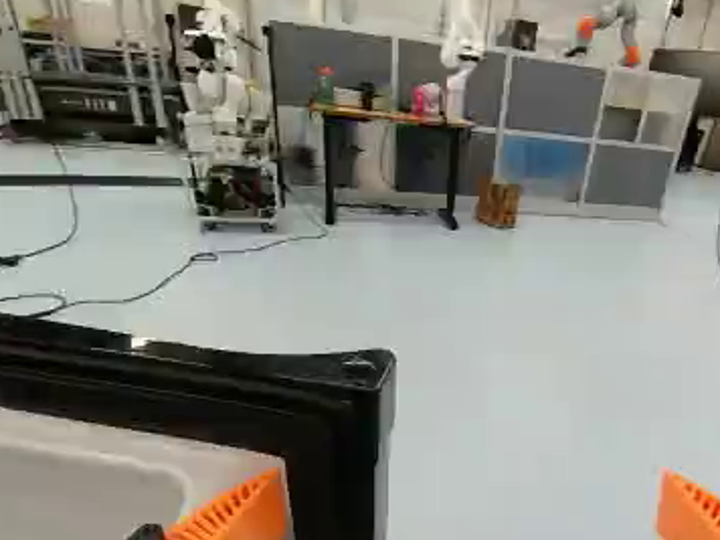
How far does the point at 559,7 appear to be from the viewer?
751.3cm

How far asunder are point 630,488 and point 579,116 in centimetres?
363.1

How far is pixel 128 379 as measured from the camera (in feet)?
0.673

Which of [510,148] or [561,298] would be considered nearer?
[561,298]

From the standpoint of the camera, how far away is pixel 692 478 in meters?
1.163

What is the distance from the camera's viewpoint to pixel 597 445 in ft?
4.334

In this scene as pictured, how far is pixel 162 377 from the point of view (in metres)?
0.200

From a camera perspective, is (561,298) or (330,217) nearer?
(561,298)

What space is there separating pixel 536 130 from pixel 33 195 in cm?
374.4

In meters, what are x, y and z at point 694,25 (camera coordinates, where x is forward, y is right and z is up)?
(7.283, 5.075, 3.778)

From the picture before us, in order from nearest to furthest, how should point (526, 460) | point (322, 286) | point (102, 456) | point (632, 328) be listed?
1. point (102, 456)
2. point (526, 460)
3. point (632, 328)
4. point (322, 286)

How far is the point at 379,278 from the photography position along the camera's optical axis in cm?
273.2

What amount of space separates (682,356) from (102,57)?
6982 millimetres

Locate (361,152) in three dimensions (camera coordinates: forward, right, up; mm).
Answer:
(4121, 42, 878)

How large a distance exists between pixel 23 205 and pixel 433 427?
11.503ft

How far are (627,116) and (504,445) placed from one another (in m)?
3.776

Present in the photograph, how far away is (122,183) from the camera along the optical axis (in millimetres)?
4545

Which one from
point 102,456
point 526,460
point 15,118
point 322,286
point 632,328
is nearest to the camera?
point 102,456

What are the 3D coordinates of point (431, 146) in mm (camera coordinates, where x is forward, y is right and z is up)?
(4104, 592, 960)

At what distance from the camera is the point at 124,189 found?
4386mm

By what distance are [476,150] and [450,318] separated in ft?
7.512

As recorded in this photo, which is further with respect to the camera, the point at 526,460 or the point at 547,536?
the point at 526,460

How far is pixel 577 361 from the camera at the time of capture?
72.43 inches
